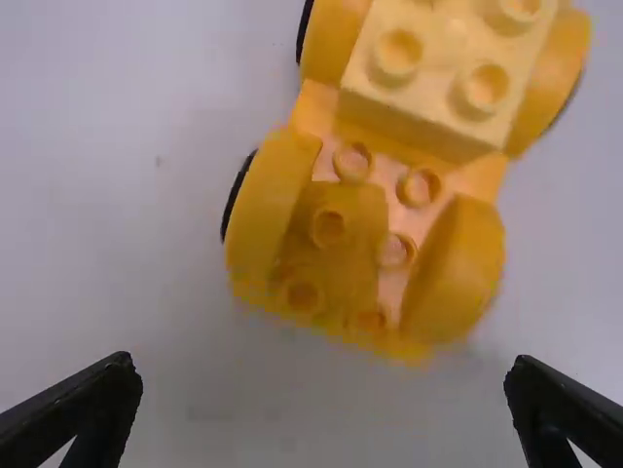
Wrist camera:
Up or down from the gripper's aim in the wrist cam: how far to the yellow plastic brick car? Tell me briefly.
Approximately 1.5 inches up.
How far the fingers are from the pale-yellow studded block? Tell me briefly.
Around 2.8 inches, I'd say.
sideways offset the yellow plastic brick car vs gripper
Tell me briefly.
0.4 inches to the right to line up with the yellow plastic brick car.
